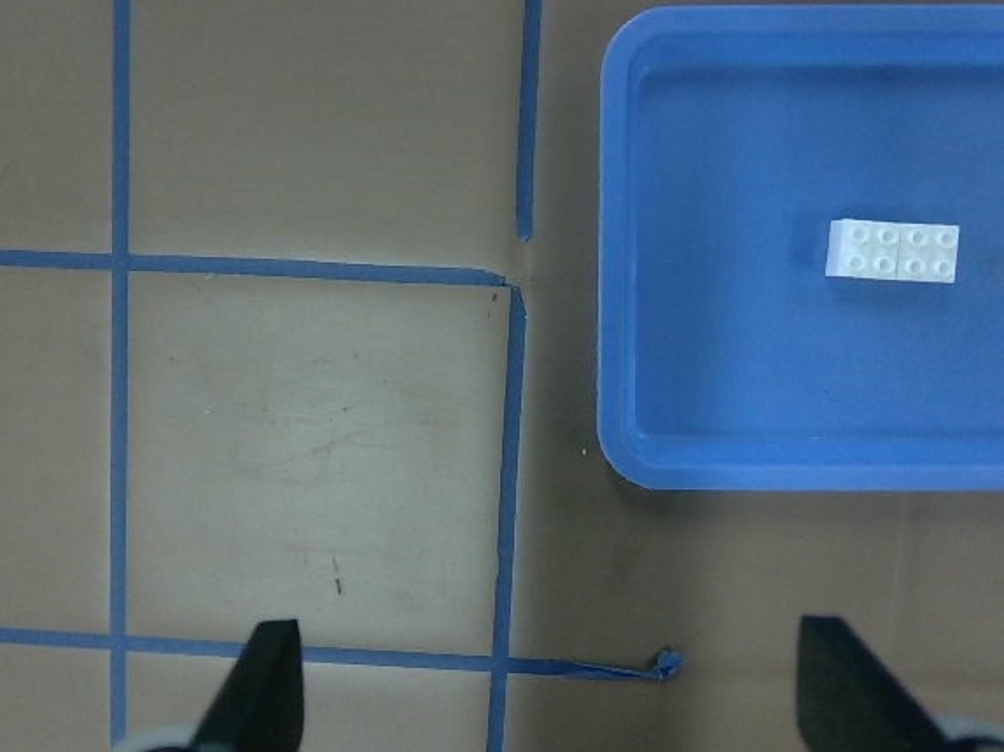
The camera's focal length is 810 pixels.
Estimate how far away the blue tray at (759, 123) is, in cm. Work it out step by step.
Physical size ≈ 26.3 cm
Edge pixels: (822, 7), (822, 488)
Size in pixels = 488 - 7 = 481 px
Distance from the camera = focal length · physical size / size in pixels = 810 · 26.3 / 481 = 44.3 cm
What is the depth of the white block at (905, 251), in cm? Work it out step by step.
Physical size ≈ 6.9 cm
Edge pixels: (829, 247), (956, 255)
Size in pixels = √((956 - 829)² + (255 - 247)²) = 127 px
Distance from the camera = focal length · physical size / size in pixels = 810 · 6.9 / 127 = 44.0 cm
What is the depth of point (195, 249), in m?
0.486
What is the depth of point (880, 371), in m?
0.480
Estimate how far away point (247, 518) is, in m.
0.501
